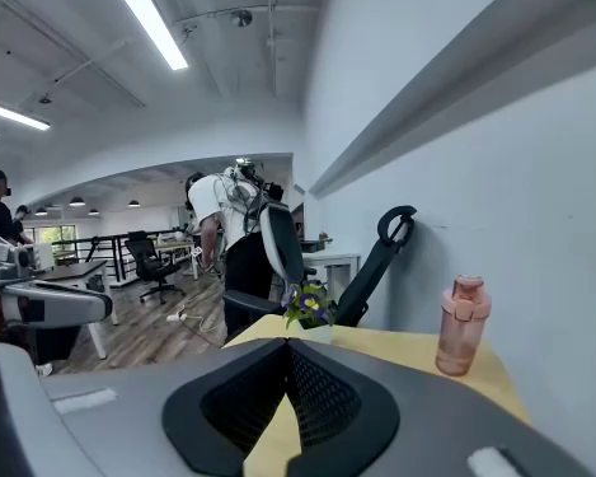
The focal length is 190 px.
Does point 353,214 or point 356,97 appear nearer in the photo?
point 356,97

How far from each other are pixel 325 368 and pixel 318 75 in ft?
7.586

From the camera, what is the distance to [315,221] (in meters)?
2.854

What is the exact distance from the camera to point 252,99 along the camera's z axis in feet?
8.851

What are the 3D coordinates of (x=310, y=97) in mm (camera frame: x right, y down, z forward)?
(170, -1755, 2078)

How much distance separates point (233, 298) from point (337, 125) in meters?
1.334

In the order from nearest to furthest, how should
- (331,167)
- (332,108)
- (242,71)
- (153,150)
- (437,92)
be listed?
(437,92) → (332,108) → (331,167) → (242,71) → (153,150)

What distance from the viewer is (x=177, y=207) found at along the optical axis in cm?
433.3

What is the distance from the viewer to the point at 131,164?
8.394 feet

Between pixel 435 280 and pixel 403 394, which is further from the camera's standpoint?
pixel 435 280

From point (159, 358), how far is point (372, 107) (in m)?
2.172

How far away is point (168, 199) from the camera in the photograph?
4273mm

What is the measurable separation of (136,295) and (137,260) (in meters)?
0.647

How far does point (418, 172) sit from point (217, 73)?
9.738 ft

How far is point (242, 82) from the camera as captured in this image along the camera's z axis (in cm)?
249.4

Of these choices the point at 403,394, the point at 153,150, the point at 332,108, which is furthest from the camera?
the point at 153,150

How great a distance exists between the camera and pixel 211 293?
8.629 ft

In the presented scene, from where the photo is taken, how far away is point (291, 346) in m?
0.092

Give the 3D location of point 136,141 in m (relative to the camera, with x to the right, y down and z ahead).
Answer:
(-2.800, -1.726, 2.518)

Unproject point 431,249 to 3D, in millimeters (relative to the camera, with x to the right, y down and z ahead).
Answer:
(550, 44, 700)

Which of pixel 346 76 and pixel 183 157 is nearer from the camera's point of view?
pixel 346 76

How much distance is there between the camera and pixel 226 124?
2.699 metres

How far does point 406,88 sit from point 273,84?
2.760 m
